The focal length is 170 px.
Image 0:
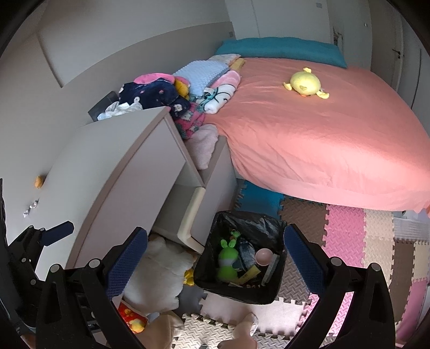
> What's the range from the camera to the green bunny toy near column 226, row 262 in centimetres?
Roughly 63.0 centimetres.
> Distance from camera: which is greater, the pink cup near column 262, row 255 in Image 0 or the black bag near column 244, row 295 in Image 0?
The pink cup.
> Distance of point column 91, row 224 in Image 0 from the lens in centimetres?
Roughly 19.5 centimetres.
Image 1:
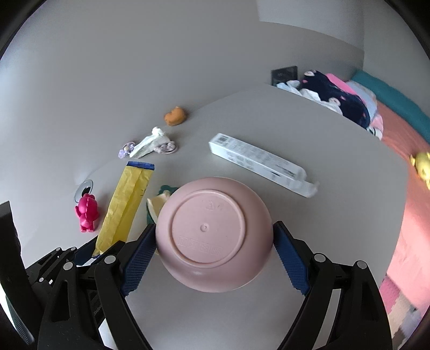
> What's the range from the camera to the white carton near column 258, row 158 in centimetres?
Roughly 19.9 centimetres.
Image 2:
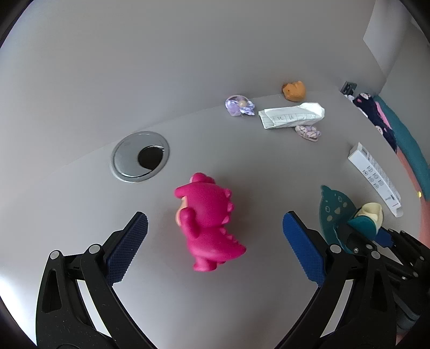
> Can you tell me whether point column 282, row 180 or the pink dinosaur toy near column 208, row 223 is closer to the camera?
The pink dinosaur toy near column 208, row 223.
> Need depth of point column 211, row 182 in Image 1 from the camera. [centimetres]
Roughly 11.1 centimetres.
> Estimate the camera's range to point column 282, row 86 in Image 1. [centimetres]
Roughly 43.2 centimetres.
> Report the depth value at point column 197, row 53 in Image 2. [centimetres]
Roughly 11.9 centimetres.
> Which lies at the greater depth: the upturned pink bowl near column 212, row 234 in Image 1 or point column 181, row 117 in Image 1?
Point column 181, row 117 in Image 1.
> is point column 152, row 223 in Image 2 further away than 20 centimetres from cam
No.
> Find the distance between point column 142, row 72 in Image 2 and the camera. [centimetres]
Roughly 10.8 centimetres.
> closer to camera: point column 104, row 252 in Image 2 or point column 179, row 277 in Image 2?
Point column 104, row 252 in Image 2.
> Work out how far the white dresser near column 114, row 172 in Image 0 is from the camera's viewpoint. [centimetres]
Roughly 23.4 centimetres.
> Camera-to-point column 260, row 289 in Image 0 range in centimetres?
Roughly 51.6 centimetres.
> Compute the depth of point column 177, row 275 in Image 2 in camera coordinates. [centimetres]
Roughly 10.1 centimetres.
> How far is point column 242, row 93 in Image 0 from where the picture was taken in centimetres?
Roughly 71.6 centimetres.
